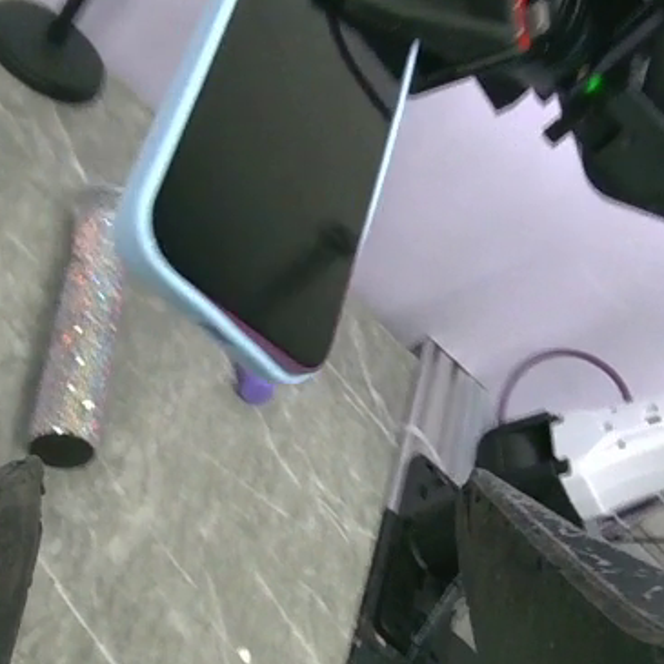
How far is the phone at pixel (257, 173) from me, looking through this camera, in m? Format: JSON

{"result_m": 0.208}

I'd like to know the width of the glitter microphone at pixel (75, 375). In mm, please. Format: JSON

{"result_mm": 36}

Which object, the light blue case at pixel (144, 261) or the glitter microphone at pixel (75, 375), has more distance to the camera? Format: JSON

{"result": "glitter microphone"}

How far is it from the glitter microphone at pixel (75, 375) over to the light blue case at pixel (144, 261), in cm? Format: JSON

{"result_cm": 29.3}

